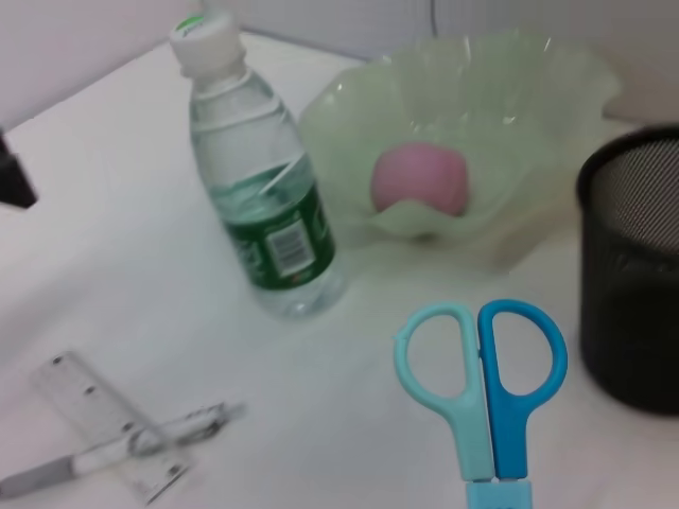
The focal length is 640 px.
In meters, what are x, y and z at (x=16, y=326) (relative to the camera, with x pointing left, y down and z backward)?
(0.235, 0.050, -0.462)

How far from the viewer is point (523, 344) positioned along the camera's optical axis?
348 millimetres

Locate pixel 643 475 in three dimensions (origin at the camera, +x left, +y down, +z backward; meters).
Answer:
(-0.129, 0.096, -0.282)

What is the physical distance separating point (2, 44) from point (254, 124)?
1.692 ft

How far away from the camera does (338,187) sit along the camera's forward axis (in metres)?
0.446

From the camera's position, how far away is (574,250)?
15.36 inches

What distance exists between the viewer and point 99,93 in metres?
0.741

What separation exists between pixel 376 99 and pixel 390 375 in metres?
0.237

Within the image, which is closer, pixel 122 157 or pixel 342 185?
pixel 342 185

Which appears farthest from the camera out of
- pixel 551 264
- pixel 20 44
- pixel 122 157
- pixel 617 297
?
pixel 20 44

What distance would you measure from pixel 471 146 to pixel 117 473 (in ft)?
1.069

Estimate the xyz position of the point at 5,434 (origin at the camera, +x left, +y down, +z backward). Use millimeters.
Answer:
(203, 106, -386)

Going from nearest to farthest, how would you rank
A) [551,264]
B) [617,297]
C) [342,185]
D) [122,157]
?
1. [617,297]
2. [551,264]
3. [342,185]
4. [122,157]

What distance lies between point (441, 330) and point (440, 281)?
0.129 ft

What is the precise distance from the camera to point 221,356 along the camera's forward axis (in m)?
0.393

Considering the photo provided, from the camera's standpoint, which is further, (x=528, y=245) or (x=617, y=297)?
(x=528, y=245)

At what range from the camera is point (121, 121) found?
2.210 ft

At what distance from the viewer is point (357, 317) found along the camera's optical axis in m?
0.391

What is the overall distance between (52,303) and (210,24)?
0.879 feet

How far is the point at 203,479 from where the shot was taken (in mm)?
332

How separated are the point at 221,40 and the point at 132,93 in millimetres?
462

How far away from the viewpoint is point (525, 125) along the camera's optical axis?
0.477 m

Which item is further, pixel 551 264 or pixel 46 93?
pixel 46 93
